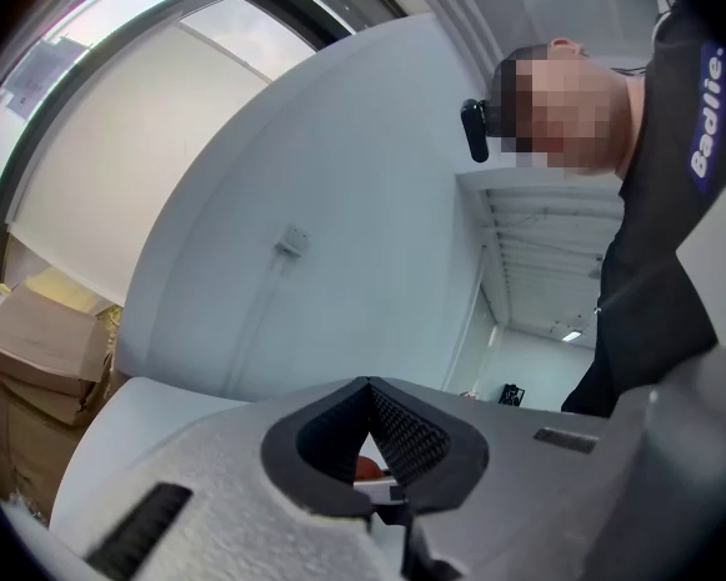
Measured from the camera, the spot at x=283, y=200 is 0.521 metres away.
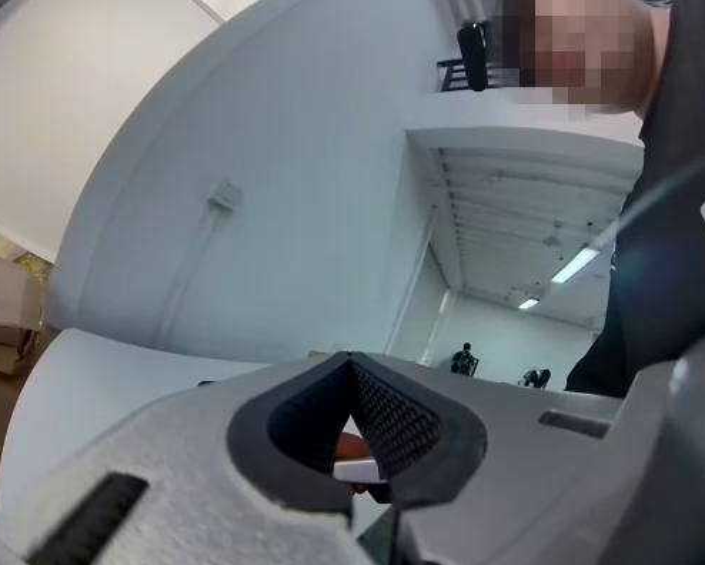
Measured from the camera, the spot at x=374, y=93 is 0.930 metres away.
